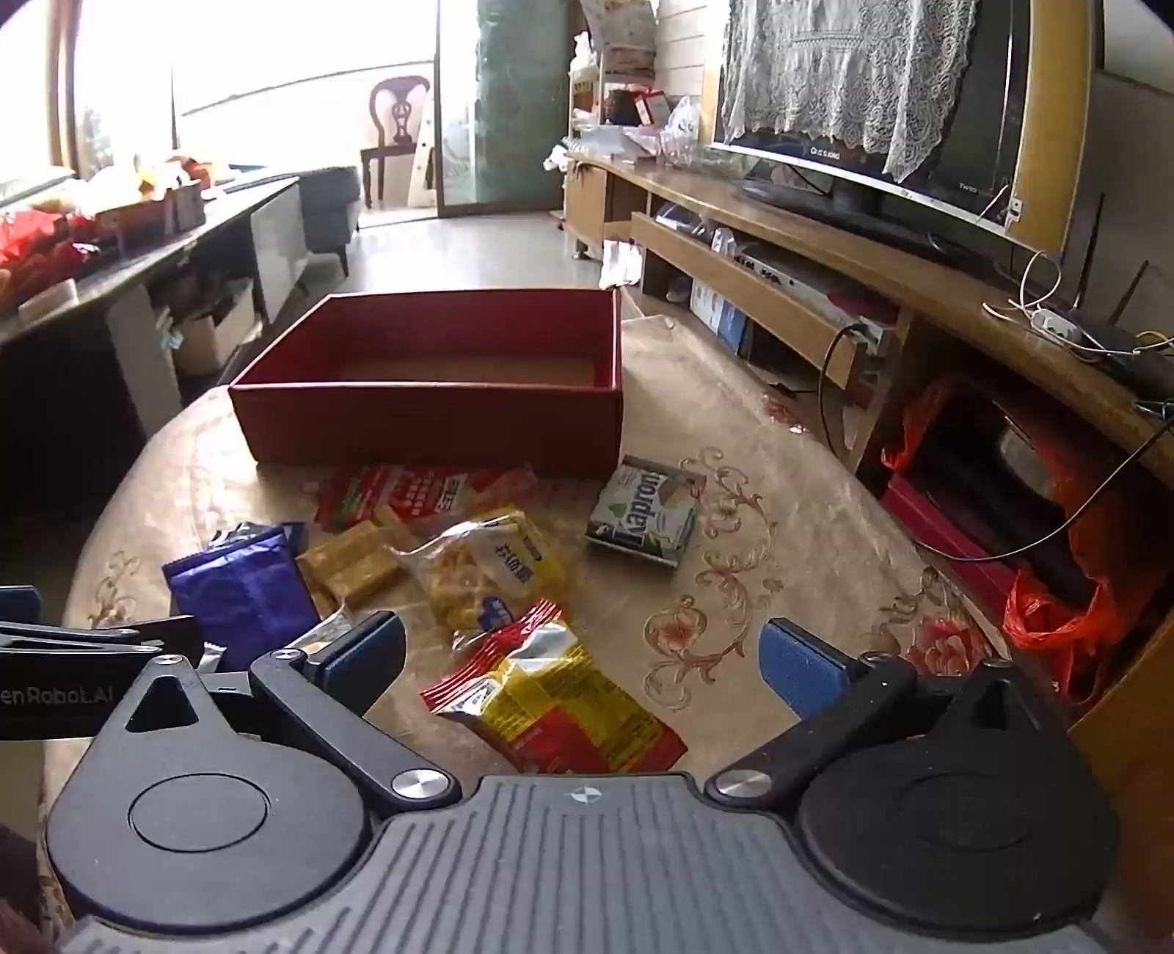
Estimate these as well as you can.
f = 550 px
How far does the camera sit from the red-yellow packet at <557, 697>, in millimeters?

218mm from the camera.

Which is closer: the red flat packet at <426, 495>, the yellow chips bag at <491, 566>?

The closer one is the yellow chips bag.

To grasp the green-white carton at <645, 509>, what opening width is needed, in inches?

Somewhere near 2.4in.

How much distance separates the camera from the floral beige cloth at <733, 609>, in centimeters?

28.8cm or so.

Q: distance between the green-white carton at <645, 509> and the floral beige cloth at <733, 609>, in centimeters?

Around 7.9cm.

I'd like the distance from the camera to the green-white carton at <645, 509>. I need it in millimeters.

Maybe 323mm.

